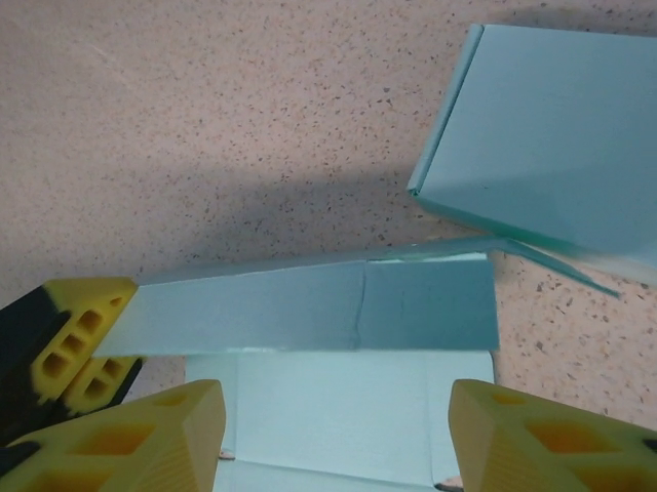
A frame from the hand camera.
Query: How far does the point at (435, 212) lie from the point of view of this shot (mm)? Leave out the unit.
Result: 249
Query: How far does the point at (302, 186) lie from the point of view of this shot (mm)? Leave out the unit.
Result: 299
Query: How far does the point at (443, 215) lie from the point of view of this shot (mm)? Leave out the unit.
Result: 244
